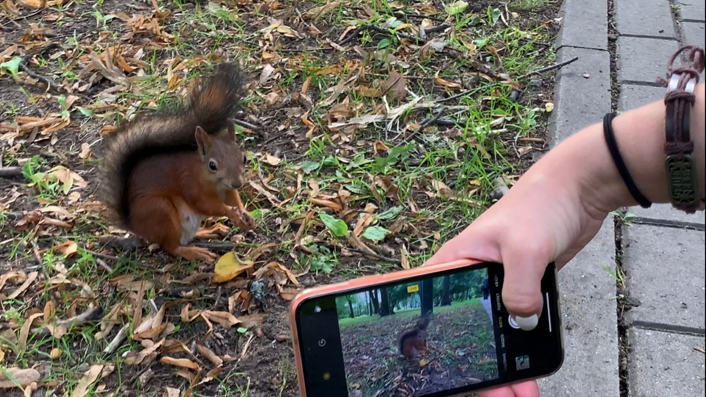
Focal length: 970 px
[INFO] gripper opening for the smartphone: 0.074 metres
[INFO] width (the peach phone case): 0.085 metres
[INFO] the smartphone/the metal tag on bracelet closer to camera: the metal tag on bracelet
